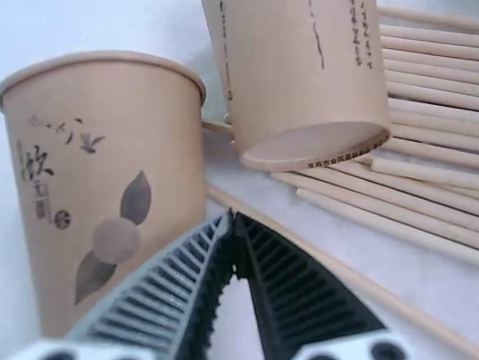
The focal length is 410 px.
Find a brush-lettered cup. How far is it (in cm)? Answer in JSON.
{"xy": [294, 44], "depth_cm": 11.6}
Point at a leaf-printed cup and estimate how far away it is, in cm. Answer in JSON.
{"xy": [105, 188], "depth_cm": 12.4}
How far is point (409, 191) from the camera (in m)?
0.154
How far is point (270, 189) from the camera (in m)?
0.161
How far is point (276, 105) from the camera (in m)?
0.117
